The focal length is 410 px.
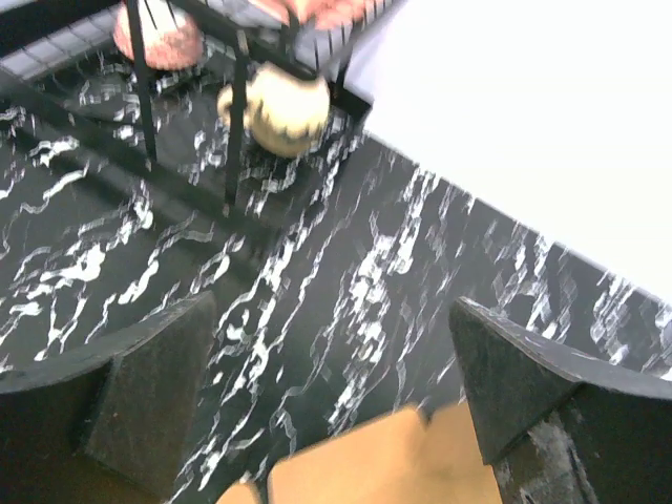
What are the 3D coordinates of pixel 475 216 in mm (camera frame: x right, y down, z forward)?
(212, -60, 630)

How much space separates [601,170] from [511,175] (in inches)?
4.71

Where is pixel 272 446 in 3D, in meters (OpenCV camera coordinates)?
(-0.060, 0.175, 0.373)

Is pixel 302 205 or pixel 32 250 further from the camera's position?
pixel 302 205

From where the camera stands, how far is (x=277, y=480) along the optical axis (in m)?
0.359

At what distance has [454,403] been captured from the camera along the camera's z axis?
45.3 centimetres

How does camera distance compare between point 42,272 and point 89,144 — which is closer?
point 42,272

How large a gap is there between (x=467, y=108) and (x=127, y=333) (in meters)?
0.592

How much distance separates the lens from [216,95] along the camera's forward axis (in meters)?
0.591

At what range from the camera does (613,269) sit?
669mm

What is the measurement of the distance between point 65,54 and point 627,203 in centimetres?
81.4

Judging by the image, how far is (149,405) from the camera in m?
0.099

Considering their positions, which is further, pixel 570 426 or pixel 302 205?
pixel 302 205

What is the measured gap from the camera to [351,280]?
1.626 feet

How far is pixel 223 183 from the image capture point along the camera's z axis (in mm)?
511

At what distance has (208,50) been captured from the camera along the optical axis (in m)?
0.630

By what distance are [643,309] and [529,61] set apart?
0.427m
